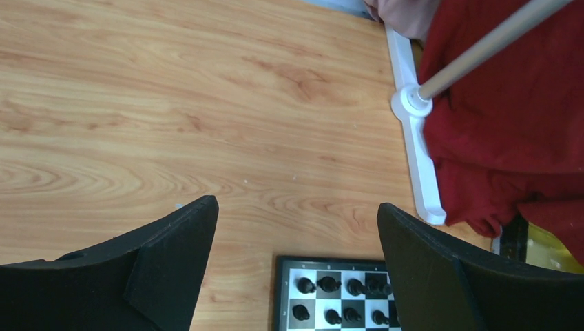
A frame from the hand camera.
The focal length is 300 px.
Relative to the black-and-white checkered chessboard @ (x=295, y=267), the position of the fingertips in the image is higher.
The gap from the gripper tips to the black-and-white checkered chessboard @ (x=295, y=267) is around 22.0 centimeters.
